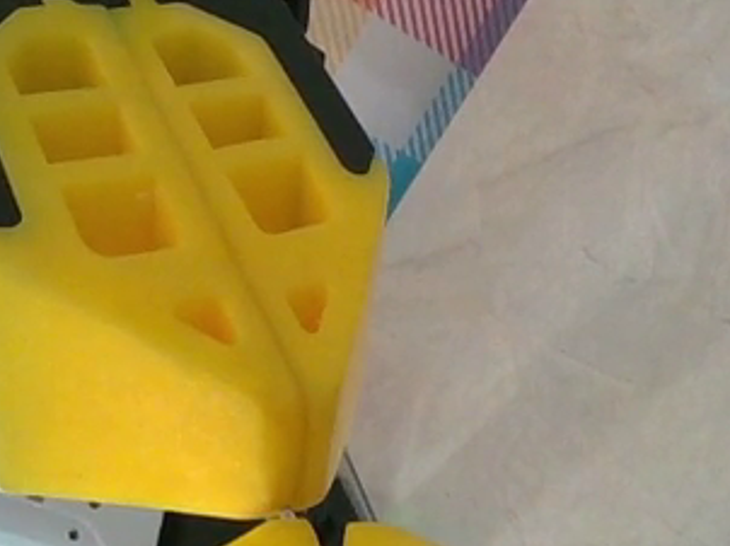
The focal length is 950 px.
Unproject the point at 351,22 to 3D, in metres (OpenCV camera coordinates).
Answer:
(-0.011, -0.201, 0.753)

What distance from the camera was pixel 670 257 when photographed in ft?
1.574

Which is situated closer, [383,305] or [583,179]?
[583,179]

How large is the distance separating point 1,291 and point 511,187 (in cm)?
55.3

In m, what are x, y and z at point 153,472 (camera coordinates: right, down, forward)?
(-0.022, 0.020, 0.097)

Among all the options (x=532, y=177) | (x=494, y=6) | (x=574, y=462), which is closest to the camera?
(x=574, y=462)

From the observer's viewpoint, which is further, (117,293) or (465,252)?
(465,252)

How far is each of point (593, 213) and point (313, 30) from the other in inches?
12.15

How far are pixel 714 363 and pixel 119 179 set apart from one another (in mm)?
383

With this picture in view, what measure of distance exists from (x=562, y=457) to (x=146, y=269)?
0.422m

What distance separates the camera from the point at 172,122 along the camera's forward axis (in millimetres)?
107

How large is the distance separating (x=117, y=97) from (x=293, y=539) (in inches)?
2.07

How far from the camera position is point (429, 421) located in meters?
0.597

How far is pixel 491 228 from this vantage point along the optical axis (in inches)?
24.61

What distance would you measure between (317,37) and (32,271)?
68.8cm

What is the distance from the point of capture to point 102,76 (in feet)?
0.355

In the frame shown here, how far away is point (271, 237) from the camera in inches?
4.01

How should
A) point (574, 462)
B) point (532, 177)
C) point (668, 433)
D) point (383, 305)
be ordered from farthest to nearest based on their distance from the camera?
point (383, 305), point (532, 177), point (574, 462), point (668, 433)

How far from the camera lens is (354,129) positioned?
0.384ft

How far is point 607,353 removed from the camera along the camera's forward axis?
1.608 ft

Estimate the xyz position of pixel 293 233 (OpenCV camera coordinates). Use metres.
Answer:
(-0.008, -0.004, 0.103)

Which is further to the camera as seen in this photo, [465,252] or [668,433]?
[465,252]

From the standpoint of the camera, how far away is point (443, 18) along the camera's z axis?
30.45 inches
